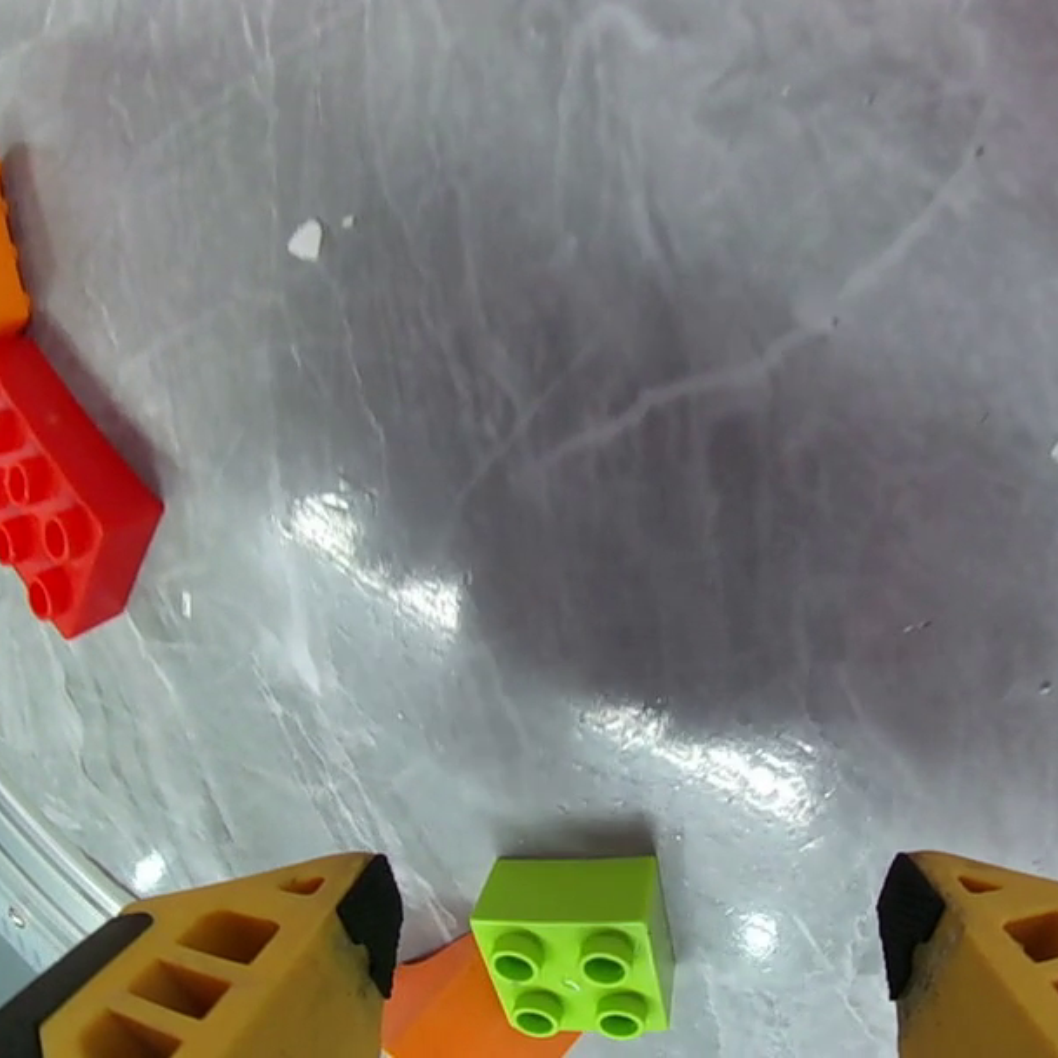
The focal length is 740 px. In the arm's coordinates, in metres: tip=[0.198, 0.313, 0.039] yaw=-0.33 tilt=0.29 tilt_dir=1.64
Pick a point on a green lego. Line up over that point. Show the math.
Green lego: at (573, 935)
Spot straight below the gripper: (665, 778)
Gap right in the picture ≈ -0.014 m
Gap up in the picture ≈ -0.022 m
Picture right, in the arm's axes = (cos(yaw), sin(yaw)) = (cos(-0.33), sin(-0.33)) = (0.946, -0.324)
Picture up, in the arm's axes = (-sin(yaw), cos(yaw)) = (0.324, 0.946)
Move = gap right × picture right + gap up × picture up = -0.014 × (0.946, -0.324) + (-0.022) × (0.324, 0.946) = (-0.020, -0.016) m
Target = tip + move = (0.198, 0.313) + (-0.020, -0.016) = (0.178, 0.297) m
Distance to move = √((-0.020)² + (-0.016)²) = 0.026 m
Already lined up (within 0.02 m)? 0.026 ≥ 0.02, so no
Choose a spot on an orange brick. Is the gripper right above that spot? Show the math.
Orange brick: at (442, 1011)
Spot straight below the gripper: (665, 778)
Gap right in the picture ≈ -0.040 m
Gap up in the picture ≈ -0.047 m
Picture right, in the arm's axes = (cos(yaw), sin(yaw)) = (cos(-0.33), sin(-0.33)) = (0.946, -0.324)
Picture up, in the arm's axes = (-sin(yaw), cos(yaw)) = (0.324, 0.946)
Move = gap right × picture right + gap up × picture up = -0.040 × (0.946, -0.324) + (-0.047) × (0.324, 0.946) = (-0.053, -0.032) m
Target = tip + move = (0.198, 0.313) + (-0.053, -0.032) = (0.145, 0.281) m
Distance to move = √((-0.053)² + (-0.032)²) = 0.062 m
Lined up (within 0.02 m)? 0.062 ≥ 0.02, so no
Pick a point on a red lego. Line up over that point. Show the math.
Red lego: at (70, 515)
Spot straight below the gripper: (665, 778)
Gap right in the picture ≈ -0.107 m
Gap up in the picture ≈ 0.050 m
Picture right, in the arm's axes = (cos(yaw), sin(yaw)) = (cos(-0.33), sin(-0.33)) = (0.946, -0.324)
Picture up, in the arm's axes = (-sin(yaw), cos(yaw)) = (0.324, 0.946)
Move = gap right × picture right + gap up × picture up = -0.107 × (0.946, -0.324) + 0.050 × (0.324, 0.946) = (-0.085, 0.082) m
Target = tip + move = (0.198, 0.313) + (-0.085, 0.082) = (0.113, 0.395) m
Distance to move = √((-0.085)² + 0.082²) = 0.118 m
Already lined up (within 0.02 m)? 0.118 ≥ 0.02, so no
